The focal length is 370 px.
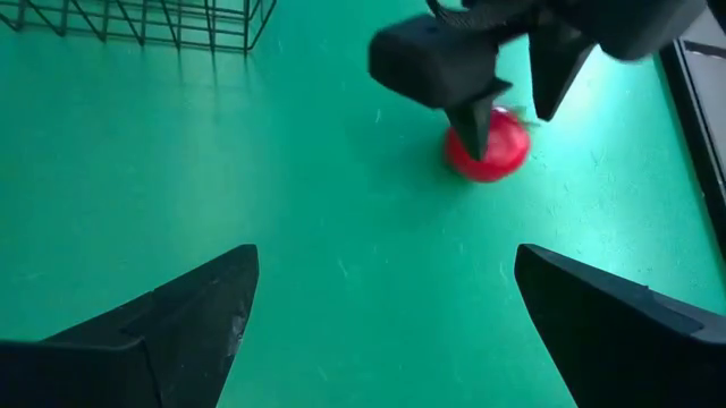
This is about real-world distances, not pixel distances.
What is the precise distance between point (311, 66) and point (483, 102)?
17.1 cm

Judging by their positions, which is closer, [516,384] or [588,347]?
[588,347]

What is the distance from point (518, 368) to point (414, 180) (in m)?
0.19

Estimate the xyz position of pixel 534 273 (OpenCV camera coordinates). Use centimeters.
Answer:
(4.6, 1.8, 9.7)

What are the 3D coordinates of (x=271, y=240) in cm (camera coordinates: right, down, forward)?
(-6.7, 2.7, 27.7)

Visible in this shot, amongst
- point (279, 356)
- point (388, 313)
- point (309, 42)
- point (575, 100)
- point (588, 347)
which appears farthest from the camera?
point (575, 100)

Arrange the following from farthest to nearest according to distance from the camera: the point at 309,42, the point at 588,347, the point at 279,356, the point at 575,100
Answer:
1. the point at 575,100
2. the point at 309,42
3. the point at 279,356
4. the point at 588,347

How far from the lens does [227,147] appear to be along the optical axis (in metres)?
0.28

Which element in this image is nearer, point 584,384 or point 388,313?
point 584,384

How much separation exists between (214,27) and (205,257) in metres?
0.19

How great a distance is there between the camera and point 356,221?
302mm

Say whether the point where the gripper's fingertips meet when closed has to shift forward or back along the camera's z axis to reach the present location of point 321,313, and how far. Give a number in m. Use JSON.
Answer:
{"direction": "forward", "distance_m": 0.167}

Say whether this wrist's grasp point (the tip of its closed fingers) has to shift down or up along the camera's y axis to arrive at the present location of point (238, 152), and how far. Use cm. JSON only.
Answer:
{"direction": "up", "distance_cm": 6.0}

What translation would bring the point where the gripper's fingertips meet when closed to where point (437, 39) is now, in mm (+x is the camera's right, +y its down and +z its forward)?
(27, -101, 72)

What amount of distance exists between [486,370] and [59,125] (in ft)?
1.22

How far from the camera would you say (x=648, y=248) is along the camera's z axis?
15.68 inches

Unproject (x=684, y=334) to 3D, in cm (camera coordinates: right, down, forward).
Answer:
(5.2, 2.1, 5.9)

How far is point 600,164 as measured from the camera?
1.328ft

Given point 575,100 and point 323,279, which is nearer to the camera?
point 323,279

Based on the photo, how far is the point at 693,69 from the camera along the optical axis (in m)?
0.47

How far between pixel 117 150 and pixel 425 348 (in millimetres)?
276

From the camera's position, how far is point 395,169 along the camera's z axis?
32.4 centimetres

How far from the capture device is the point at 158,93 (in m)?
0.28

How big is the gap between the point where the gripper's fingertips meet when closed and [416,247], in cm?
20.8

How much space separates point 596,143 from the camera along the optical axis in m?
0.41

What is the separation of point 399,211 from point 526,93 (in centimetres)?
20.6

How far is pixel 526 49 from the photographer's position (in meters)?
0.41
